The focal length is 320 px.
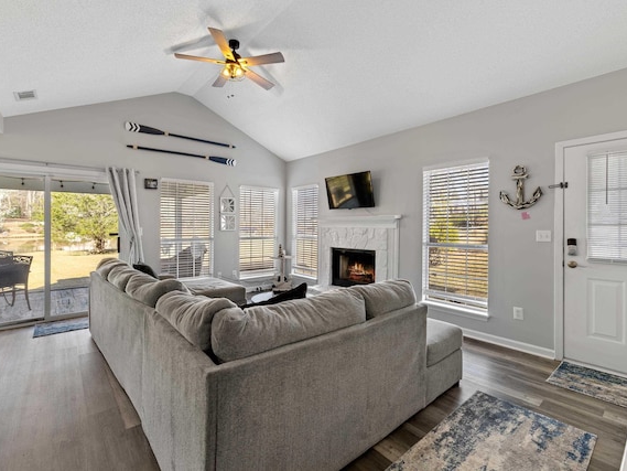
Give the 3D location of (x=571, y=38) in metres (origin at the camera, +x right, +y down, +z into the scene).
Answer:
(2.08, -1.60, 2.65)

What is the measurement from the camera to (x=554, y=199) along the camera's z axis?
3.16 metres

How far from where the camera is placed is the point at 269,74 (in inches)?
159

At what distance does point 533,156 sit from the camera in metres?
3.28

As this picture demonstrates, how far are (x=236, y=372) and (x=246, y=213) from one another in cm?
493

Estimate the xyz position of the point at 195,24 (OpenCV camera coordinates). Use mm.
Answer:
(-1138, -2025, 3021)

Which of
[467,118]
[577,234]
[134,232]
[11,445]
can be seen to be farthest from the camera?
[134,232]

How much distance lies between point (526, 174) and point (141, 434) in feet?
13.0

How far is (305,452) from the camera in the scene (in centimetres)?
146

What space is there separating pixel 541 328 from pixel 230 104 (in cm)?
500

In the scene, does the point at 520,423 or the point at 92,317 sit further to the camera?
the point at 92,317

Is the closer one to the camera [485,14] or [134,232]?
[485,14]

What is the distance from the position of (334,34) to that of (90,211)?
3.94 metres

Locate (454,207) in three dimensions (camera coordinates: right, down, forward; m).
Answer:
(1.71, -0.33, 3.92)

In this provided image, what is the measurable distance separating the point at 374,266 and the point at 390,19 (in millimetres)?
3145

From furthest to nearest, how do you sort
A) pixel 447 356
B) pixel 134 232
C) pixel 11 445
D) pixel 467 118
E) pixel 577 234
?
pixel 134 232 > pixel 467 118 > pixel 577 234 > pixel 447 356 > pixel 11 445

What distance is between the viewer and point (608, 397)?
246 centimetres

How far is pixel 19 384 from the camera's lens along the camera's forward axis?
2464 mm

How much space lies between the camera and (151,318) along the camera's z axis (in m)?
1.72

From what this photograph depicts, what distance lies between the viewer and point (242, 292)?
12.8 ft

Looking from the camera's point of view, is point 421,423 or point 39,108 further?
point 39,108

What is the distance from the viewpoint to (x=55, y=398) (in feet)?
7.45

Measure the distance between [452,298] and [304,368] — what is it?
3.07 meters
